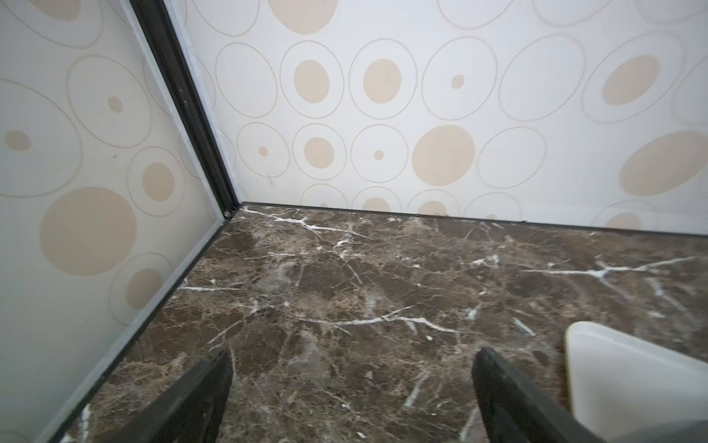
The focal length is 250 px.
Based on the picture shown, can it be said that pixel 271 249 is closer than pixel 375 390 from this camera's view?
No

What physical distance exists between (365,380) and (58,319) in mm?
356

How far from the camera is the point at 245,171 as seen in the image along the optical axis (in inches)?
20.15

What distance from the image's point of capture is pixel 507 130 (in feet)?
1.301

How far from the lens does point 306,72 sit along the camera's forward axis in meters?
0.388

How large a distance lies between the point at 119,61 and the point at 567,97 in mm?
625

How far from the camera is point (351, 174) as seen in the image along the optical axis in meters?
0.481

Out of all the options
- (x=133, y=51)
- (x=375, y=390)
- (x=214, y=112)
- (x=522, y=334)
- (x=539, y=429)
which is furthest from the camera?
(x=214, y=112)

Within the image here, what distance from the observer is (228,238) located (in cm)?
44.0

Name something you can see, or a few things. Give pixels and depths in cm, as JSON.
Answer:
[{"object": "tray", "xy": [631, 379], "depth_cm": 25.6}]

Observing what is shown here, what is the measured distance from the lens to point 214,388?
84mm

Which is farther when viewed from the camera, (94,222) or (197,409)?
(94,222)

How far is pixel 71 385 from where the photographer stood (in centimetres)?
29.9

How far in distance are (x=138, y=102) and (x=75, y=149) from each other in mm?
110

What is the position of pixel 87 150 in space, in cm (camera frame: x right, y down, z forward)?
(-32.2, -8.2, 30.1)

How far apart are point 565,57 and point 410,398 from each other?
0.446 m

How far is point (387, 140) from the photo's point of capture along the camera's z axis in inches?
17.12

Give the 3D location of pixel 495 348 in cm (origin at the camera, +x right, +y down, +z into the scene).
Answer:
(16.8, 13.7, 28.7)
